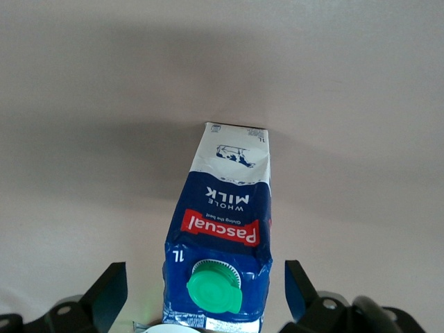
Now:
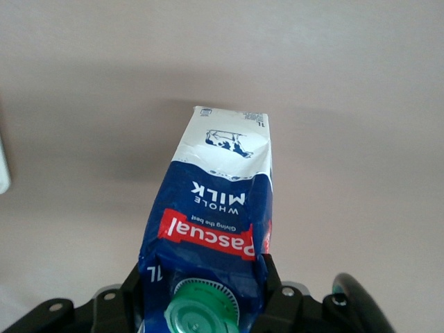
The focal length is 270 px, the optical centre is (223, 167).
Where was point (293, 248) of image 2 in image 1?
[305, 249]
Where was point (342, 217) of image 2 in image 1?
[375, 215]
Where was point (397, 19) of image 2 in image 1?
out of view
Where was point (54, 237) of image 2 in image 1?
[3, 218]
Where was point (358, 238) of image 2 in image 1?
[391, 242]
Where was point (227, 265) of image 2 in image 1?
moved
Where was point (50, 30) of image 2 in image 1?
out of view
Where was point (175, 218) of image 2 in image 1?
moved
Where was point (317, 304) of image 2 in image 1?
on the gripper
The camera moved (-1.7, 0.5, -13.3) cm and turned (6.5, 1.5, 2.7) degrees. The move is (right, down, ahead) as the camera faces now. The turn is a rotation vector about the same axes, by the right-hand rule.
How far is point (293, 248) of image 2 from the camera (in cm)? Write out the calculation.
In image 1: (305, 249)
Lens distortion: small
Without the rotation = (305, 249) rotated by (-6.5, -1.5, -2.7) degrees = (305, 279)
Shift in y = 279 - 248 = 31 px
Pixels from centre = 279 - 167 = 112 px
Depth = (focal length * move down - pixels from centre * move ahead) / shift = (270 * 0.5 - 112 * (-13.3)) / 31 = (135 - (-1489.6)) / 31 = 1624.6 / 31 = 52.4 cm
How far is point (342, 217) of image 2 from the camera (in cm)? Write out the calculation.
In image 1: (375, 215)
Lens distortion: small
Without the rotation = (375, 215) rotated by (-6.5, -1.5, -2.7) degrees = (372, 239)
Shift in x = 372 - 342 = 30 px
Pixels from centre = 372 - 223 = 149 px
Depth = (focal length * move right - pixels from centre * move ahead) / shift = (270 * (-1.7) - 149 * (-13.3)) / 30 = (-459 - (-1981.7)) / 30 = 1522.7 / 30 = 50.8 cm
